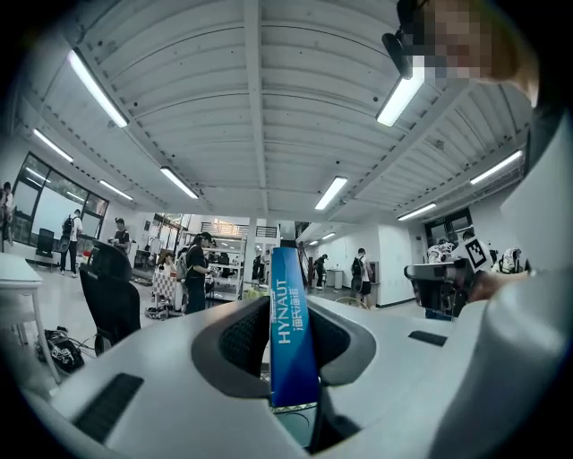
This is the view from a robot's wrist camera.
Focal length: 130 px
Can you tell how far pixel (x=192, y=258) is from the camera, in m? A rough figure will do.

1.7 meters

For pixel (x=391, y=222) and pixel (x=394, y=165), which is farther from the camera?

Pixel (x=391, y=222)

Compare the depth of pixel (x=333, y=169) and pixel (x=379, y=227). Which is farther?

Pixel (x=379, y=227)

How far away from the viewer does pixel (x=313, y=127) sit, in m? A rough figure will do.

1.5 meters

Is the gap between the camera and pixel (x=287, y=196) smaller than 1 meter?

Nope

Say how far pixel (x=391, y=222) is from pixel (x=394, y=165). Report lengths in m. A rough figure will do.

2.7 meters

